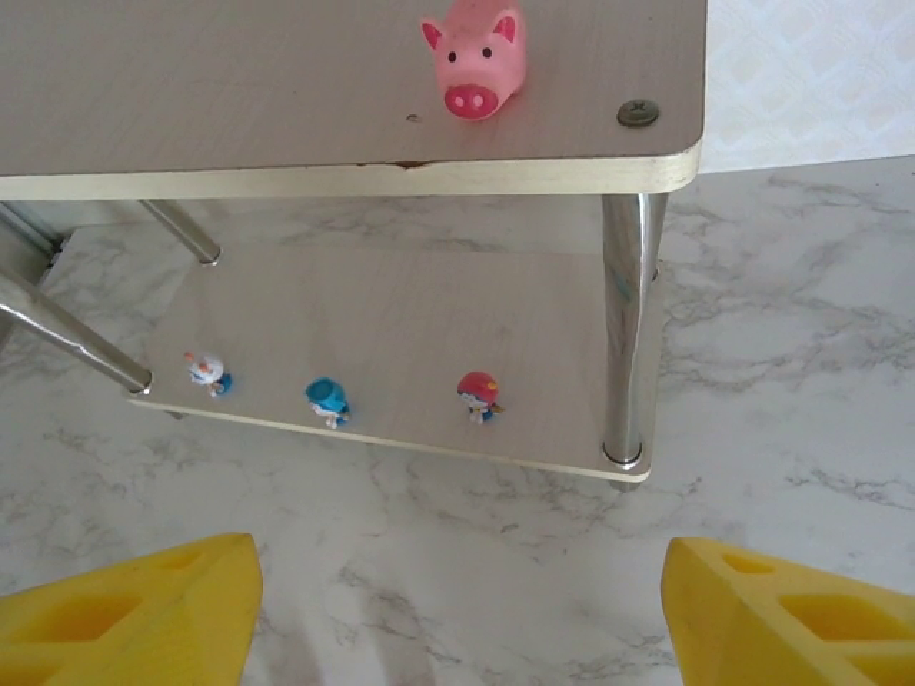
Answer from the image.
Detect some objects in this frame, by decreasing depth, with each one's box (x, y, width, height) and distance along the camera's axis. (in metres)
- white figurine: [184, 352, 48, 47], 0.493 m
- blue hat figurine: [305, 377, 45, 52], 0.442 m
- red hat figurine: [458, 372, 45, 52], 0.416 m
- pink pig toy: [422, 0, 104, 120], 0.175 m

